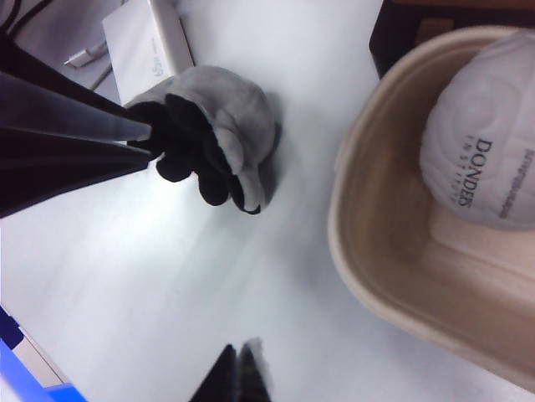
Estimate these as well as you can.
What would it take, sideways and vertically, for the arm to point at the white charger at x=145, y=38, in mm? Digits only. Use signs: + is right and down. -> -73, -44
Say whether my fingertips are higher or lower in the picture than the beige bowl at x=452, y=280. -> lower
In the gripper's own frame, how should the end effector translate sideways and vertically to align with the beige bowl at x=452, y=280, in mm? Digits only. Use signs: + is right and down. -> 90, 40
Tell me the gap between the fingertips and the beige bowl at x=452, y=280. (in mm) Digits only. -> 120
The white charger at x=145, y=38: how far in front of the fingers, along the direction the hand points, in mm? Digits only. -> 188
